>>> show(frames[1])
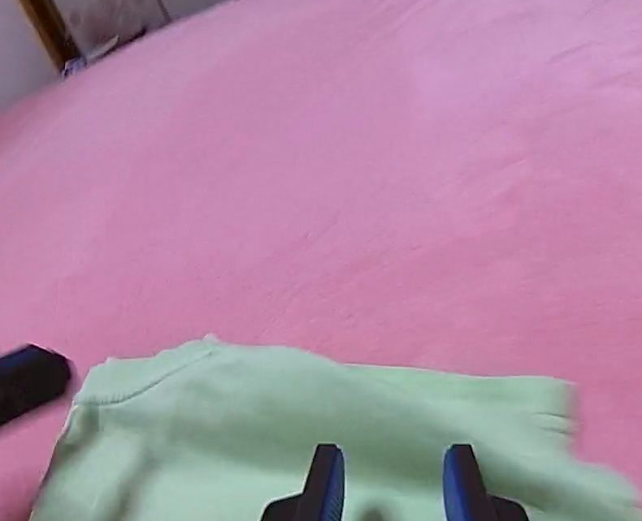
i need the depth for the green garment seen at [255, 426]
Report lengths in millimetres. about 170 mm
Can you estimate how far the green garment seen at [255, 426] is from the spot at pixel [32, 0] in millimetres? about 2535 mm
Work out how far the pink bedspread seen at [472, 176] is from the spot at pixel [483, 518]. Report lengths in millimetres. about 184 mm
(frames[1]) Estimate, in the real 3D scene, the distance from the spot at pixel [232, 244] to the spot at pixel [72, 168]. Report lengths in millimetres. about 422 mm
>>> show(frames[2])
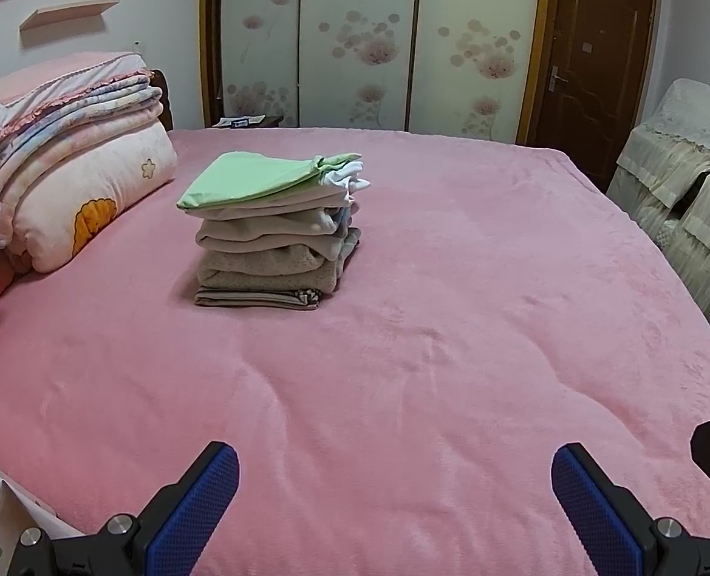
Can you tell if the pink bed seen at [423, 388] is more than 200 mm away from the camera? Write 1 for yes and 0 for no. 1
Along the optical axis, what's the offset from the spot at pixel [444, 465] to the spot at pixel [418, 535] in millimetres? about -52 mm
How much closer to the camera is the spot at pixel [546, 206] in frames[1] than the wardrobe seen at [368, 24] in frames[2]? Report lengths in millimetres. 1595 mm
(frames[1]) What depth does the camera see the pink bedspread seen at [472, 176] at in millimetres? about 236 mm
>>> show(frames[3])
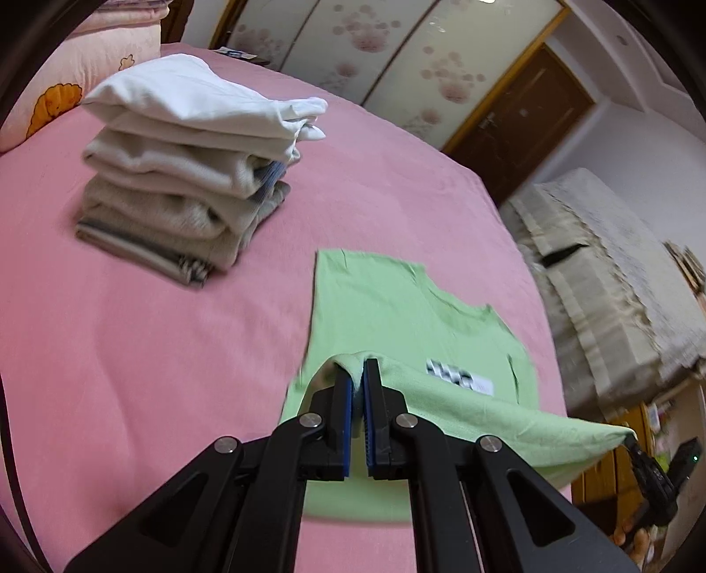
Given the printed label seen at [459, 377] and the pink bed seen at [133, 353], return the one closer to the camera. the pink bed
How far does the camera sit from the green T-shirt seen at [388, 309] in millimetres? about 383 mm
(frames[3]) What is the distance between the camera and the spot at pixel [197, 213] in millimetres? about 216 mm
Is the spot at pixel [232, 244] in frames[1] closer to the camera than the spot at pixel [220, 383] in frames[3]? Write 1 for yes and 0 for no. 0
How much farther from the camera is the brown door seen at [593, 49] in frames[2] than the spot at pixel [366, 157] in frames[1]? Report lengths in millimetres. 1623 mm
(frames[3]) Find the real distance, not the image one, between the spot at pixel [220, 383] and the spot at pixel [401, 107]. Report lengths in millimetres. about 1988 mm
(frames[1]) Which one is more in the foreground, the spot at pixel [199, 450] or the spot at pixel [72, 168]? the spot at pixel [199, 450]
